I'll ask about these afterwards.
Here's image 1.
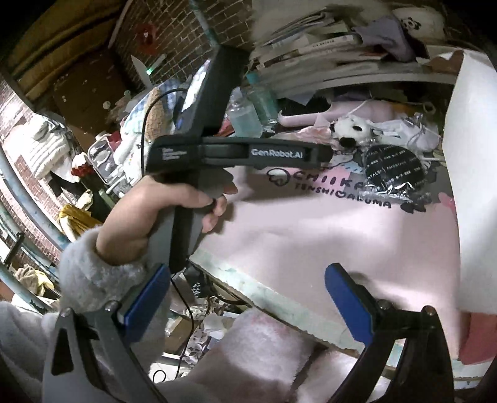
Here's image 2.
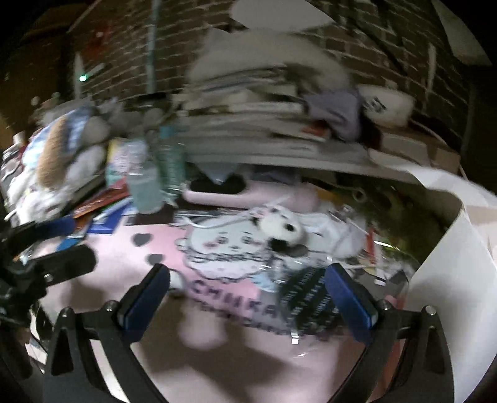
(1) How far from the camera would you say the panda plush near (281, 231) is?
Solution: roughly 20.5 centimeters
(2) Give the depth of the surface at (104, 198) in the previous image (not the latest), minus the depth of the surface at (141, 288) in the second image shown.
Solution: 121.4 centimeters
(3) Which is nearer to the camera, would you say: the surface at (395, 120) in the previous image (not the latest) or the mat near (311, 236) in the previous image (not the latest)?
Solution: the mat near (311, 236) in the previous image (not the latest)
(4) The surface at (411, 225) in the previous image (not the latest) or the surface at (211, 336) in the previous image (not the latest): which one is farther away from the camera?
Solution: the surface at (211, 336) in the previous image (not the latest)
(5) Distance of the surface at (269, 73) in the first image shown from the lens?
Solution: roughly 31.7 centimeters
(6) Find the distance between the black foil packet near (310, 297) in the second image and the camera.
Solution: roughly 14.4 centimeters
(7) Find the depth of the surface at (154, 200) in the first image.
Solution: roughly 13.7 centimeters
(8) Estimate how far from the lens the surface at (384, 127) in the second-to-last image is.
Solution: roughly 20.6 centimeters
